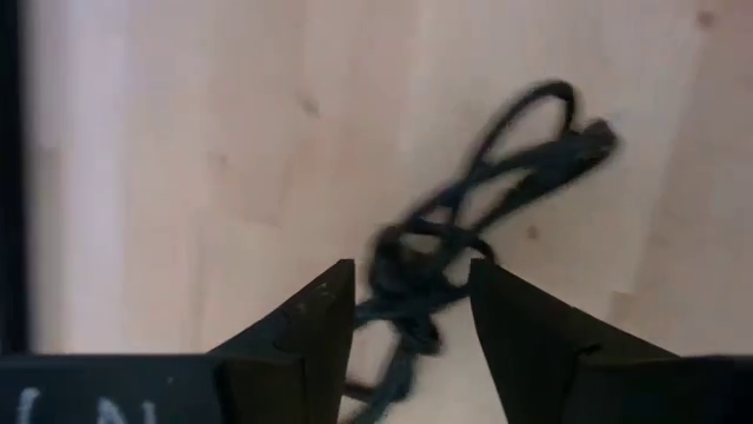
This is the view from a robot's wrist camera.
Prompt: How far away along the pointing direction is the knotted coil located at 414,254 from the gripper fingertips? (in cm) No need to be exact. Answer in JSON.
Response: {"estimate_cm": 3}

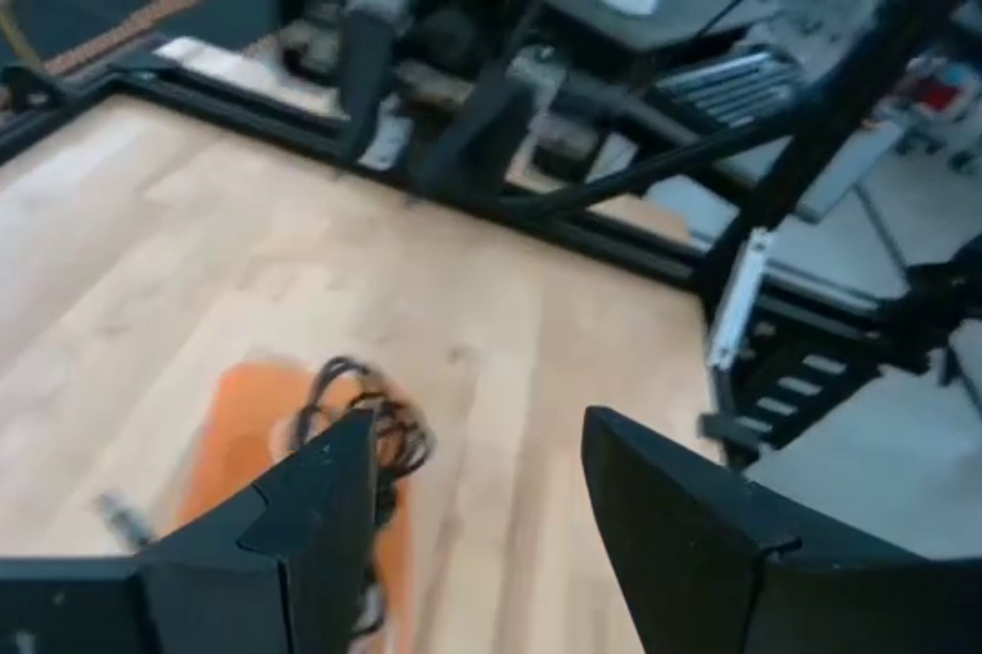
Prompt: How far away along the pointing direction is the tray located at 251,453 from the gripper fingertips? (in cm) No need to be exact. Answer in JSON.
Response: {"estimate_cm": 25}

